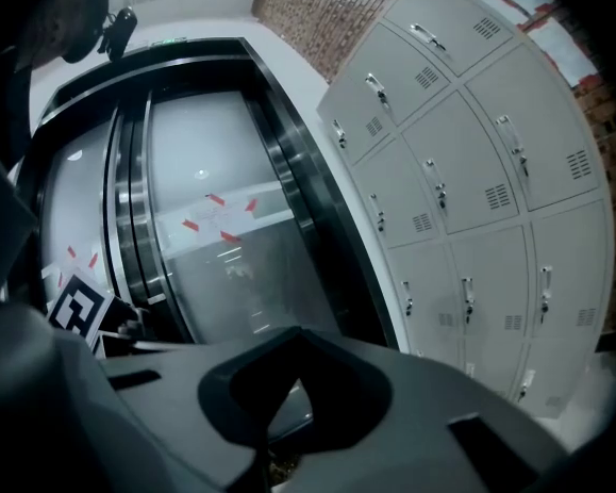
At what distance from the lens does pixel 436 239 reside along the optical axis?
532 mm

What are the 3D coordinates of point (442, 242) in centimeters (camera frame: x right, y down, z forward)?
(51.5, -1.5, 51.8)

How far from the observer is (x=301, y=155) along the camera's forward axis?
0.792 m

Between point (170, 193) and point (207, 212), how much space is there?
0.777 feet

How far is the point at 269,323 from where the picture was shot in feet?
2.386

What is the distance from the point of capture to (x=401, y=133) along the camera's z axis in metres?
0.501

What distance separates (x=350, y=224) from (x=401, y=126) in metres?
0.467

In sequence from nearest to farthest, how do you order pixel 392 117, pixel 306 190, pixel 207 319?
pixel 392 117, pixel 207 319, pixel 306 190

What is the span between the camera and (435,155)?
434 mm

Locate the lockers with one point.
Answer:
[472,187]

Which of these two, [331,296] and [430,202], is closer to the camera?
[430,202]

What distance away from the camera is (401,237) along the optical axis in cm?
67.1

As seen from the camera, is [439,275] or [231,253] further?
[231,253]

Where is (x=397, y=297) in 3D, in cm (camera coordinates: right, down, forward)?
(48.2, 27.5, 78.7)

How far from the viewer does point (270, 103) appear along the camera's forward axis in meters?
0.846

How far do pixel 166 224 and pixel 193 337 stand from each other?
1.790 ft

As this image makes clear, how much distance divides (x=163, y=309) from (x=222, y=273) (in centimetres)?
31.9

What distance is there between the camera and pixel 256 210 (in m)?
0.813
